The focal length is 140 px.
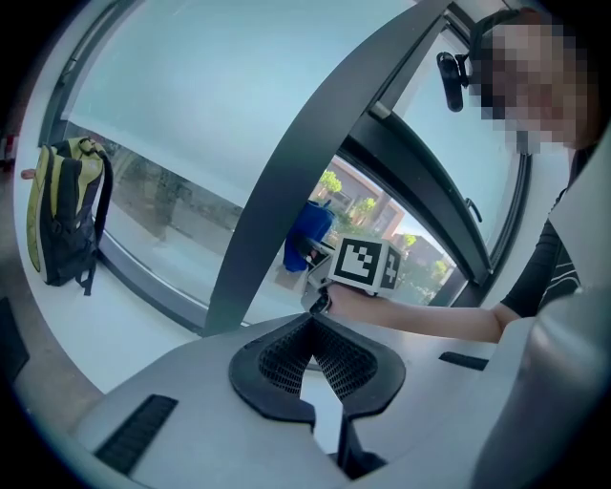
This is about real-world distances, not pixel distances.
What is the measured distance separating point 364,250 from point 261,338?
14.3cm

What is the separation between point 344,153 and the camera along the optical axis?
28.7 centimetres

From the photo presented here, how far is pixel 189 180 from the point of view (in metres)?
0.271

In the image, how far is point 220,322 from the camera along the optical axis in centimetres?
27.3

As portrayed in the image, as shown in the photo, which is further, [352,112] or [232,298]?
[232,298]

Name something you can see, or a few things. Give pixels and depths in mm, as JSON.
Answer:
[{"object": "cloth", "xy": [305, 233], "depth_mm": 277}]

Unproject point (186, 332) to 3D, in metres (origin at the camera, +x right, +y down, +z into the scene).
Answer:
(-0.369, 0.269, 0.317)

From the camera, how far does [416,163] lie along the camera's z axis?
24.4 cm

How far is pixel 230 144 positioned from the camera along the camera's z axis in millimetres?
247

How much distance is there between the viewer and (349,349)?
0.068 meters

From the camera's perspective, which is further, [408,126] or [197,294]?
[197,294]

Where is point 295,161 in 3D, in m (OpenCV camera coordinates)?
(-0.019, -0.116, 0.188)

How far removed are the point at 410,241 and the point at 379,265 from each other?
1.278 feet

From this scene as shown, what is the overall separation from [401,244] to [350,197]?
0.255 metres

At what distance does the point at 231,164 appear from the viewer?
264 mm

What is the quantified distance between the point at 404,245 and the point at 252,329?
51.8 cm

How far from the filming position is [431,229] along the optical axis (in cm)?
36.3

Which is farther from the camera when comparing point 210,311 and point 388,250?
point 210,311
